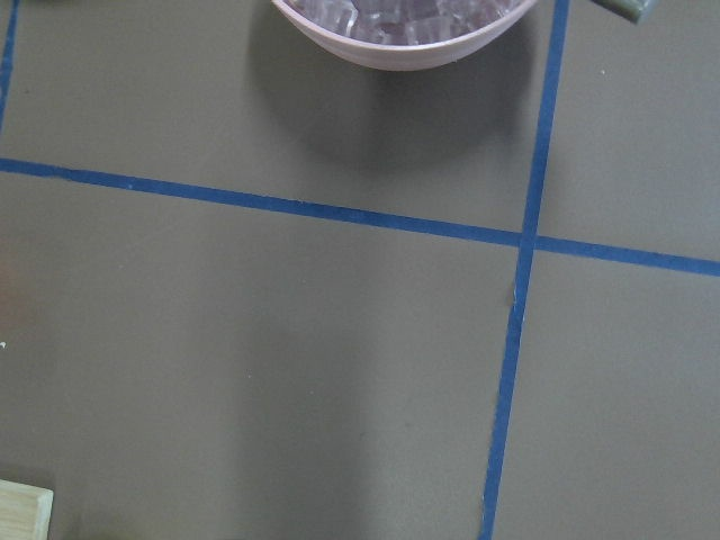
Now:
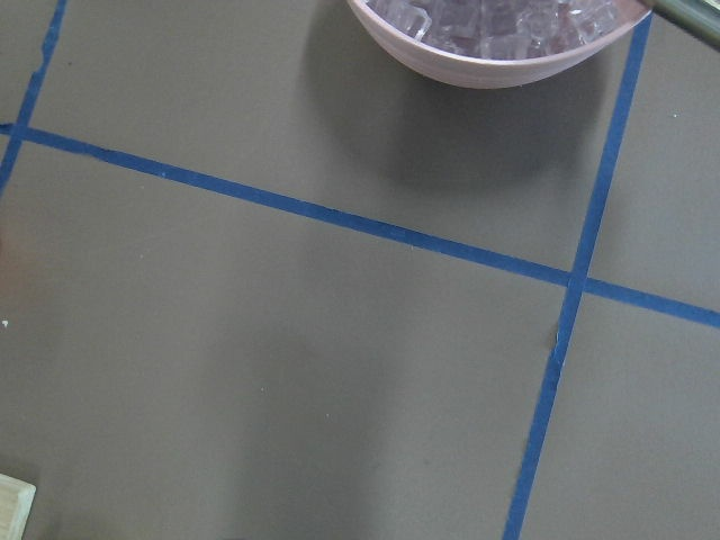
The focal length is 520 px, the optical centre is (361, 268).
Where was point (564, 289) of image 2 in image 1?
[516, 250]
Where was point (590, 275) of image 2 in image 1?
[539, 233]
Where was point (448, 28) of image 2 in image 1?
[376, 16]
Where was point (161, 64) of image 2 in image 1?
[114, 82]
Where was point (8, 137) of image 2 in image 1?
out of view
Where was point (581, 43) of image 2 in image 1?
[499, 15]
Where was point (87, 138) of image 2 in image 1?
[53, 162]
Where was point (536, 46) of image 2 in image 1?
[458, 24]
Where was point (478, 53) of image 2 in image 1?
[406, 38]
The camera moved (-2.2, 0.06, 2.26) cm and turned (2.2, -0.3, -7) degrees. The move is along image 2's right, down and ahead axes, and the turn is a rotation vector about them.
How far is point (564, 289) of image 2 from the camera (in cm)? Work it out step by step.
In image 1: (516, 250)
Lens distortion: small
Without the rotation = (516, 250) rotated by (-2.2, 0.3, 7) degrees = (519, 289)
Parallax in x = 519 - 564 = -45 px
Pixels from centre = 519 - 361 = 158 px
Depth = (focal length * move right - pixels from centre * move ahead) / parallax = (520 * (-2.2) - 158 * 2.26) / (-45) = (-1144 - 357.08) / (-45) = -1501.08 / (-45) = 33.4 cm
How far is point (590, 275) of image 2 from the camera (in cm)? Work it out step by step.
In image 1: (539, 233)
Lens distortion: small
Without the rotation = (539, 233) rotated by (-2.2, 0.3, 7) degrees = (544, 275)
Parallax in x = 544 - 590 = -46 px
Pixels from centre = 544 - 361 = 183 px
Depth = (focal length * move right - pixels from centre * move ahead) / parallax = (520 * (-2.2) - 183 * 2.26) / (-46) = (-1144 - 413.58) / (-46) = -1557.58 / (-46) = 33.9 cm
